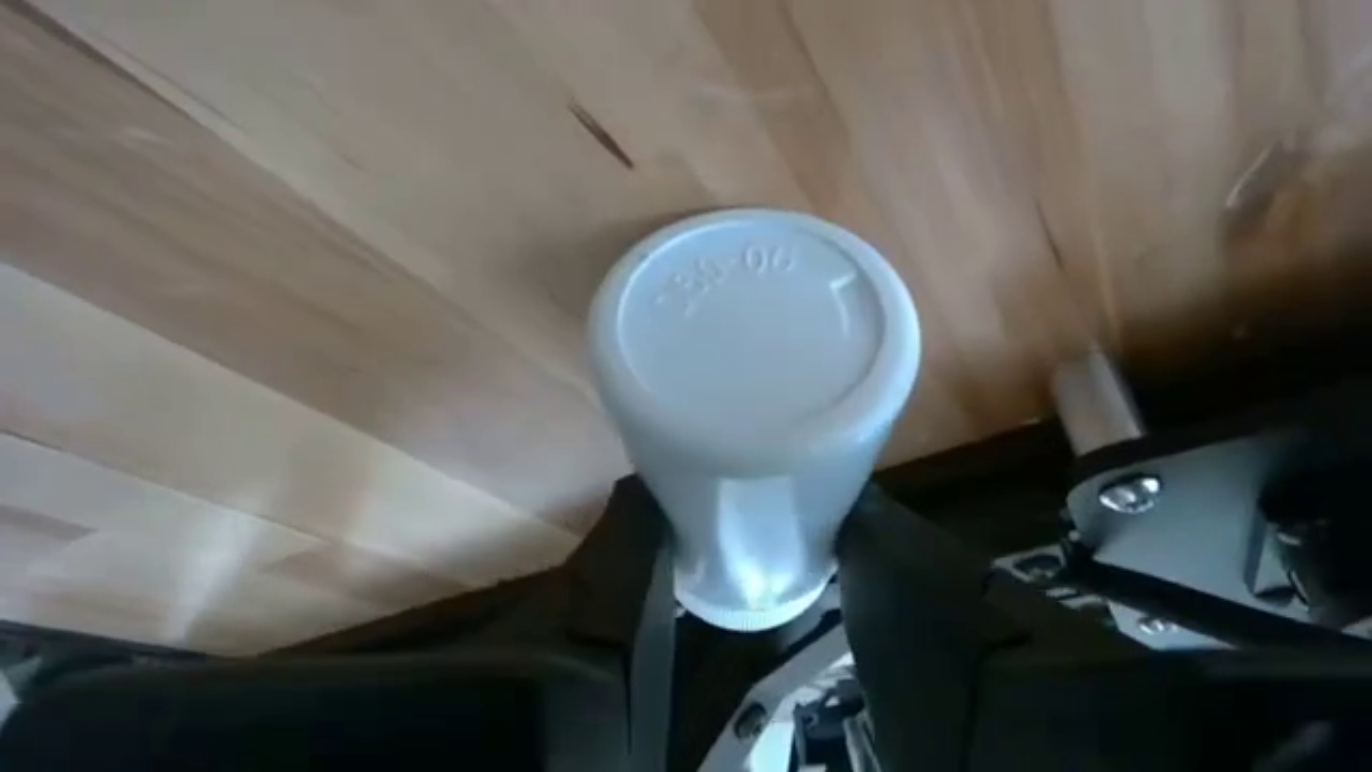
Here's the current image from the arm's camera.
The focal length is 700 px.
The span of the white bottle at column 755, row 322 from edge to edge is 4 centimetres.
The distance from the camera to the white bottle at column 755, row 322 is 8 centimetres.
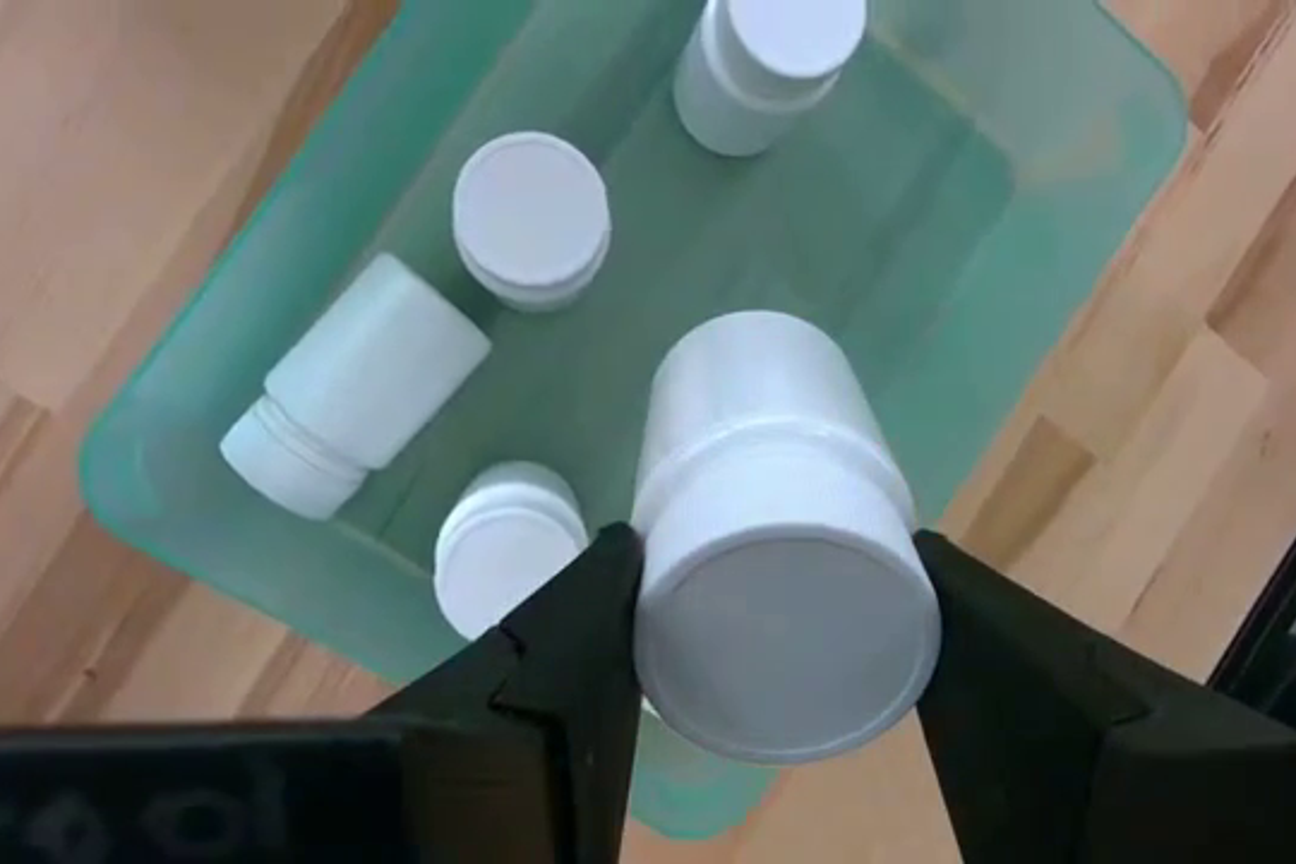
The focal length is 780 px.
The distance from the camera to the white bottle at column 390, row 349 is 20 centimetres.
